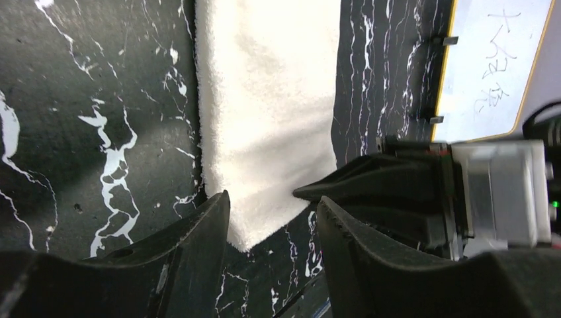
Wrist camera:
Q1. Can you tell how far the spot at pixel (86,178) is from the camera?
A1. Close to 16.3cm.

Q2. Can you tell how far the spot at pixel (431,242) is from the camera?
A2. Close to 18.6cm.

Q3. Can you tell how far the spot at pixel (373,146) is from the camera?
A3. Close to 44.5cm.

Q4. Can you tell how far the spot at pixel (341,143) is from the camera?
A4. Close to 36.7cm.

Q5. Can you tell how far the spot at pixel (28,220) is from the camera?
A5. Close to 14.8cm.

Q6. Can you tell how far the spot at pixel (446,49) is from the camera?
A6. Close to 51.5cm.

